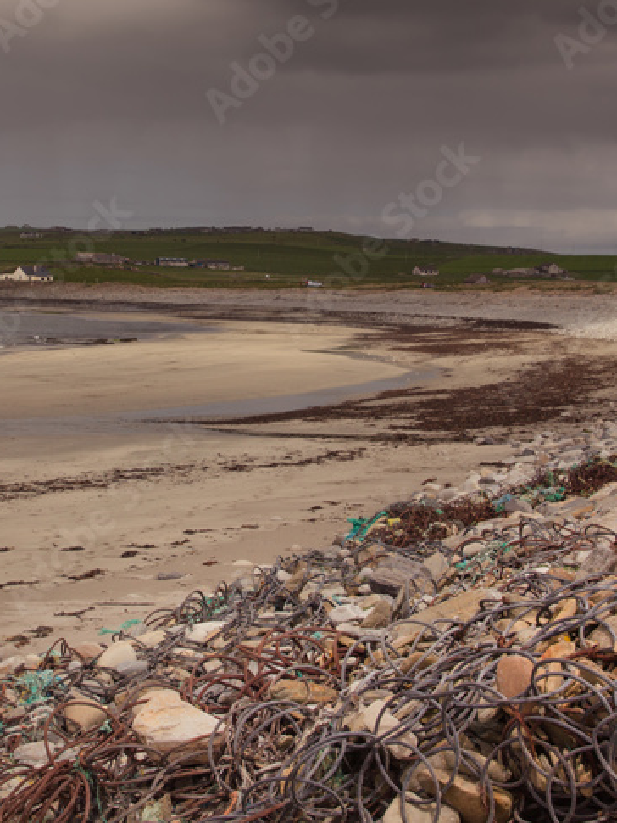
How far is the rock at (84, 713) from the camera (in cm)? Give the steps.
Opposite edges: (61, 715), (108, 715)
Actual size ~ 26.2 cm
Size in the image = 108 - 61 = 47 px
Focal length ~ 980 px
Distance = focal length * actual size / size in the image = 980 * 26.2 / 47 = 546.3 cm
